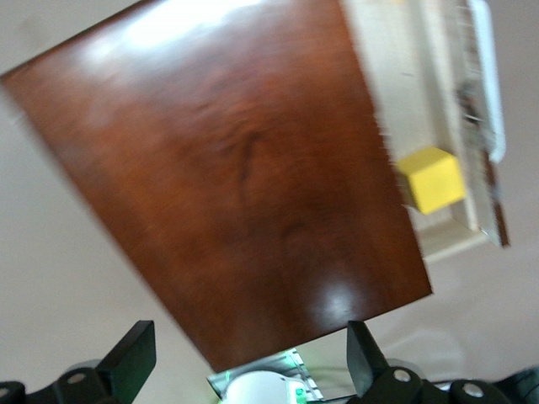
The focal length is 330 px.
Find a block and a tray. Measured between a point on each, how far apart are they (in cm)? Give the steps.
Block: at (433, 178), depth ≈ 34.0 cm
Tray: at (413, 76), depth ≈ 33.2 cm
Offset in the image plane ≈ 10.7 cm
Depth offset = 34.0 - 33.2 = 0.8 cm
Distance = √(offset in the image plane² + depth offset²) = √(10.7² + 0.8²) = 10.7 cm
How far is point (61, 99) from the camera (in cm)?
24.1
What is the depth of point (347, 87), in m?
0.250
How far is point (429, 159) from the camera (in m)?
0.344
